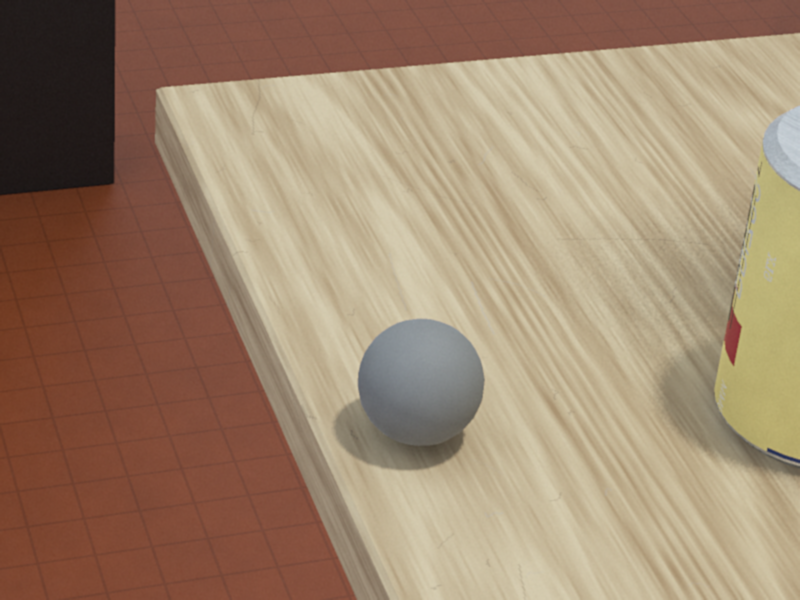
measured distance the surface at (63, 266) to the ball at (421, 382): 179.7 cm
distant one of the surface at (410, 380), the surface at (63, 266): the surface at (63, 266)
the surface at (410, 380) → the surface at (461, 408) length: 2.0 cm
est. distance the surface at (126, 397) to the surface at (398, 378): 158.9 cm
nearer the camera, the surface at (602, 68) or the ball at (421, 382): the ball at (421, 382)
